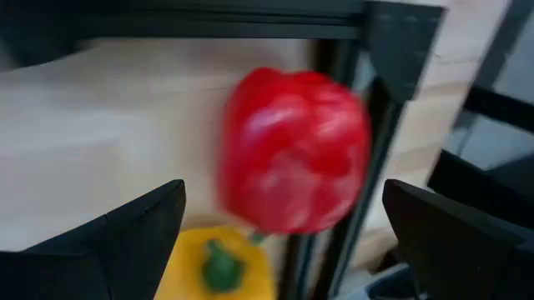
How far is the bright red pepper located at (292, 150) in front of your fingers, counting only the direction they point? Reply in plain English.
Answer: 0.018 m or so.
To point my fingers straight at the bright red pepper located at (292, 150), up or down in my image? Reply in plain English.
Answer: Up, in the image.
